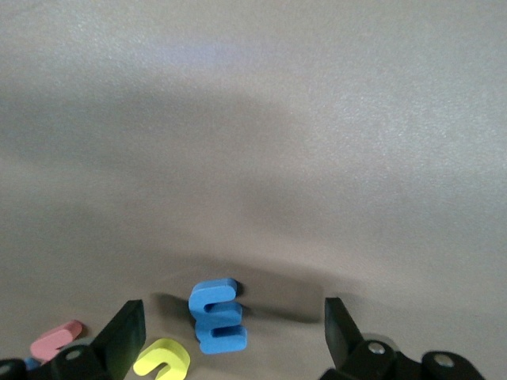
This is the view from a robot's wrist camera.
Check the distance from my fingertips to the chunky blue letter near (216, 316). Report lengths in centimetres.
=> 1.9 cm
